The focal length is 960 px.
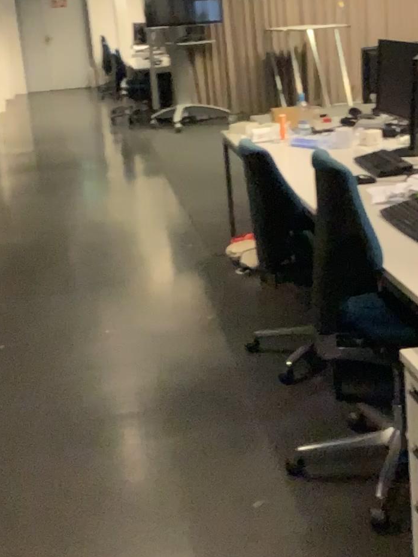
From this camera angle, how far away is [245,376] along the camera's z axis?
13.1ft

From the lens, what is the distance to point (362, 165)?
420 centimetres

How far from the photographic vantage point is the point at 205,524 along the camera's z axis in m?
2.91

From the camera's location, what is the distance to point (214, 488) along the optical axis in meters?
3.11

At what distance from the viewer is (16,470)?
336 cm

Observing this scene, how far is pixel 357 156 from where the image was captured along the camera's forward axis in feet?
14.5

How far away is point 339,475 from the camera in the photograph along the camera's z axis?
3032mm
